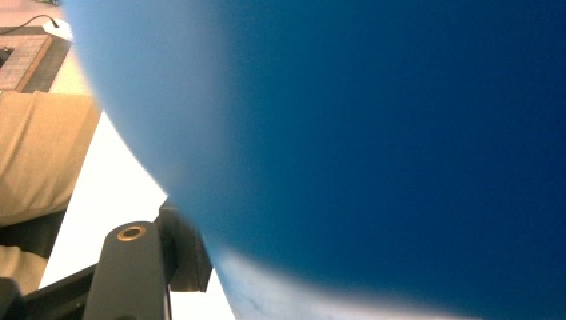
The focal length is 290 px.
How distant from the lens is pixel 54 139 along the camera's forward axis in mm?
356

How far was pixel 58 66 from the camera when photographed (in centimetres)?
120.9

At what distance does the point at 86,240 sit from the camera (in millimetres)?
167

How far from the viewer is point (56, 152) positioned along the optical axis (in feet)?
1.165

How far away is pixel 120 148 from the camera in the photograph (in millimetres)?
206

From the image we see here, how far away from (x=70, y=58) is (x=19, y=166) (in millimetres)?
1195

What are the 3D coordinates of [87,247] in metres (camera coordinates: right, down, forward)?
(-0.111, 0.050, 0.164)

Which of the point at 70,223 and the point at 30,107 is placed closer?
the point at 70,223

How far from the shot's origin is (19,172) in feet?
1.114

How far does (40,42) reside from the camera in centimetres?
123.4

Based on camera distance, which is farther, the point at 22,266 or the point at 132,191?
the point at 22,266

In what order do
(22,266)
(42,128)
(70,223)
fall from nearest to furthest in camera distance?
(70,223), (22,266), (42,128)

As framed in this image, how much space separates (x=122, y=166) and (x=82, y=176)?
25 mm

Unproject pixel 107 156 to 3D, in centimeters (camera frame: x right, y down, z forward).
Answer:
(-12.2, -0.2, 20.2)

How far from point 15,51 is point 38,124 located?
1226 mm

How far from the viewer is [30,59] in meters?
1.163

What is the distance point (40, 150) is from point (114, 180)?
242 millimetres

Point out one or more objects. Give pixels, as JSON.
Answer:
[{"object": "bottle", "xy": [374, 134]}]
